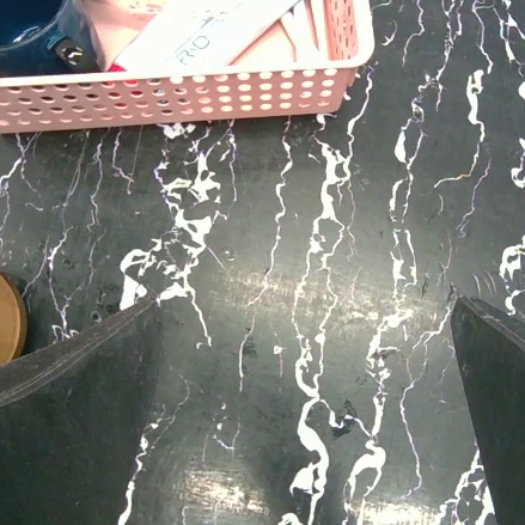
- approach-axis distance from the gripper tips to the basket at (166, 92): 9.0 inches
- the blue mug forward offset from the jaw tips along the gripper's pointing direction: 11.7 inches
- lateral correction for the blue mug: left
